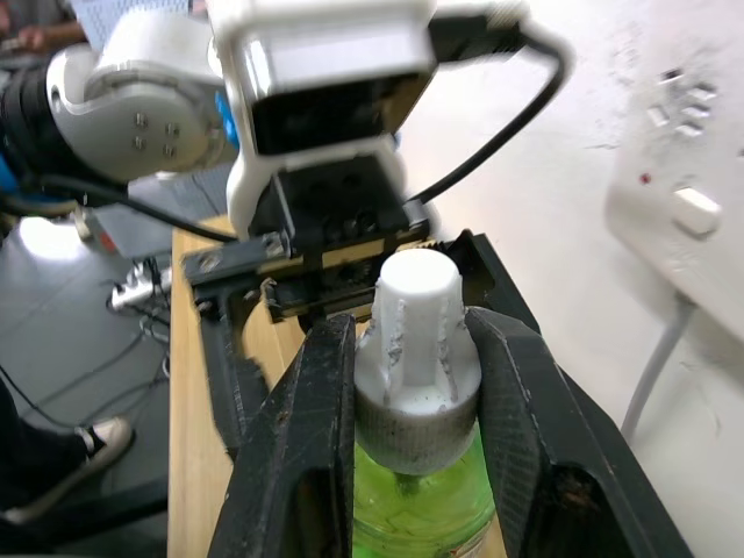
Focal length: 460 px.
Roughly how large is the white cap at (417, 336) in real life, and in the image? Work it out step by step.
Actual size ≈ 4.4 cm
Edges: (417, 249), (417, 473)
Apparent size = 473 − 249 = 224 px
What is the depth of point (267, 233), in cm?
14.6
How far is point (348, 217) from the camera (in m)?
0.14
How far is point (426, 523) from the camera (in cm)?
10.3
